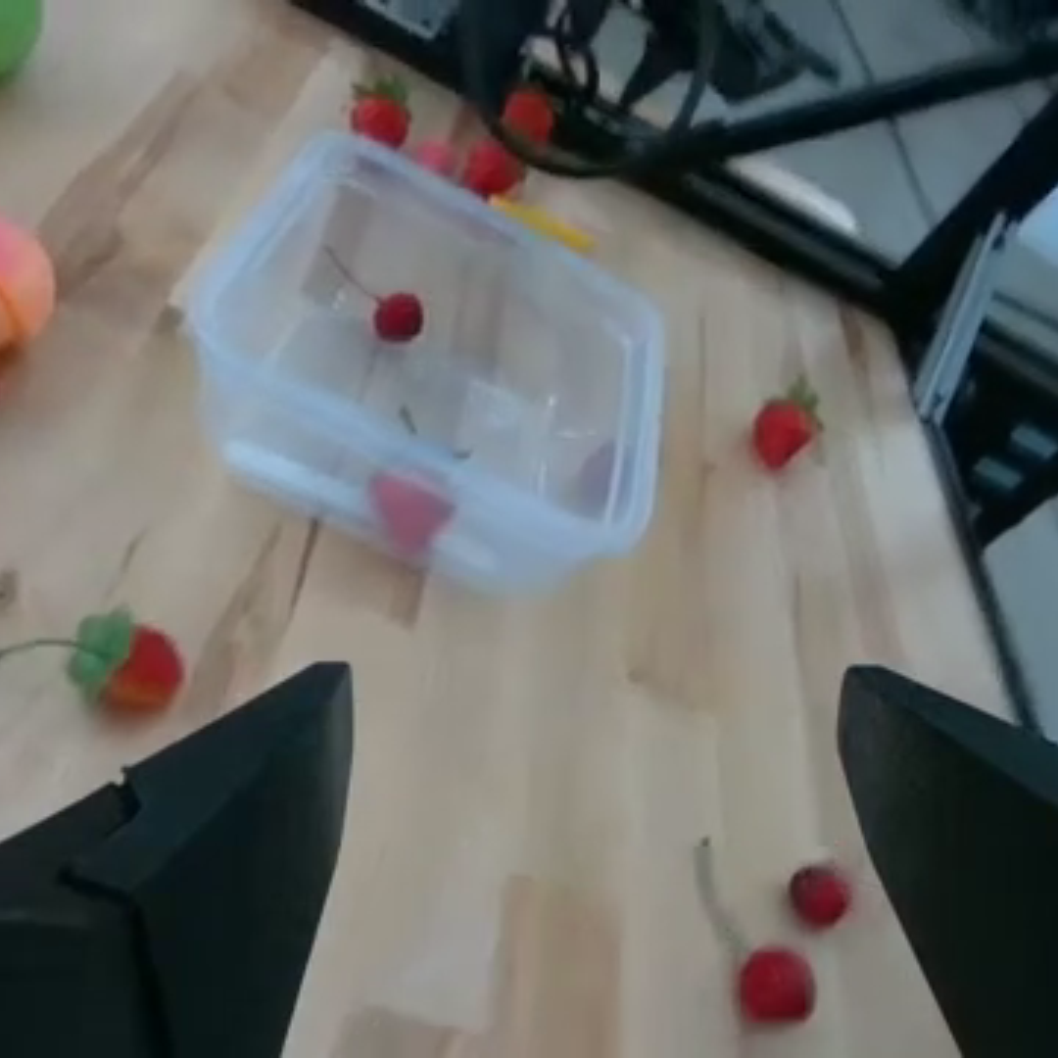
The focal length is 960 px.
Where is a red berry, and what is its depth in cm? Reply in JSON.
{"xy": [777, 985], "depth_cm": 30.6}
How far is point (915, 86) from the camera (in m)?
0.604
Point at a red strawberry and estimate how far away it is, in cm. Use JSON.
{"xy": [409, 509], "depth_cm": 33.2}
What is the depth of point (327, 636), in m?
0.327
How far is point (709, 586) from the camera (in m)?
0.439
